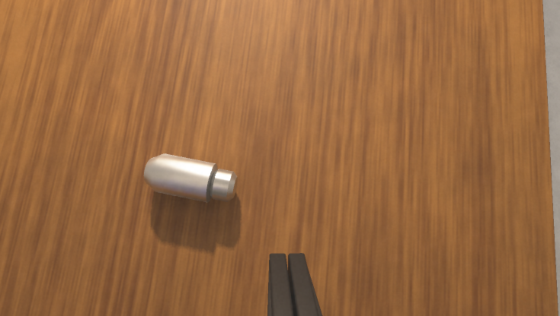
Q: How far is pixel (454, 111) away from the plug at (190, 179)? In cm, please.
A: 17.0 centimeters
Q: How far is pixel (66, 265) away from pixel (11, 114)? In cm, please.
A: 10.8 centimeters
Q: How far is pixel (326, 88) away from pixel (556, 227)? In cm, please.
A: 108.7 centimeters
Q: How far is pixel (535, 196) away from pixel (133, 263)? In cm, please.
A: 24.7 centimeters
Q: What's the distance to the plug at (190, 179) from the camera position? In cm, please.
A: 17.8 centimeters
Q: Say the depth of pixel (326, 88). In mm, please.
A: 216 millimeters
